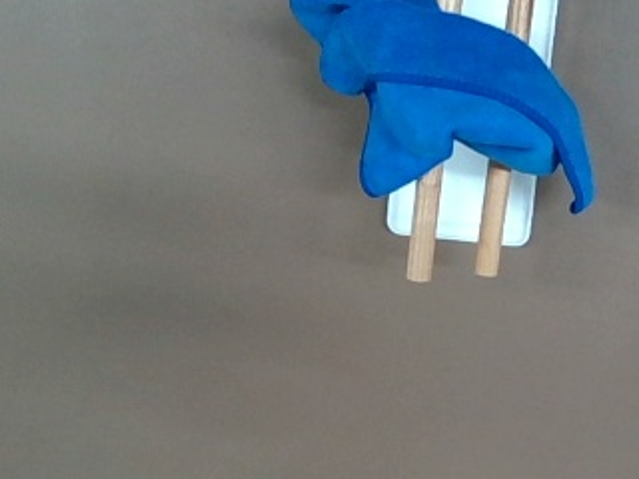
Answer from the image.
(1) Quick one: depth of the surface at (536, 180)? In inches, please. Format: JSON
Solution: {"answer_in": 21.6}
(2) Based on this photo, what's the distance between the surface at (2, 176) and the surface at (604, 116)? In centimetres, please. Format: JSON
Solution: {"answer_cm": 45.3}
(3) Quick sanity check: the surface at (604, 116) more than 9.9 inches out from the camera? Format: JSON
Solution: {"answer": true}
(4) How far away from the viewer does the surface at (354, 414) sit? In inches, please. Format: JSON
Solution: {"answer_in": 24.0}
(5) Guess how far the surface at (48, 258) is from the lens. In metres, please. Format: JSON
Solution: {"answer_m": 0.631}
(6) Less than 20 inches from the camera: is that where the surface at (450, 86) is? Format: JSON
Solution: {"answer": true}
